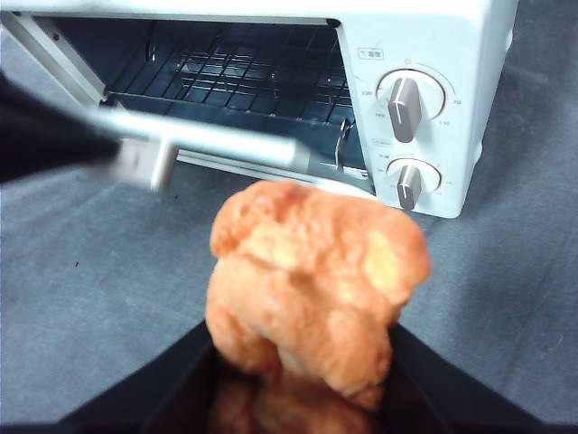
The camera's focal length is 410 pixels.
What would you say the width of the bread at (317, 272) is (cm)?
Somewhere near 4.5 cm.
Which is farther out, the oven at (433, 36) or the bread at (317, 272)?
Probably the oven.
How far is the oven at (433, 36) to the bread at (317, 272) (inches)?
5.6 in
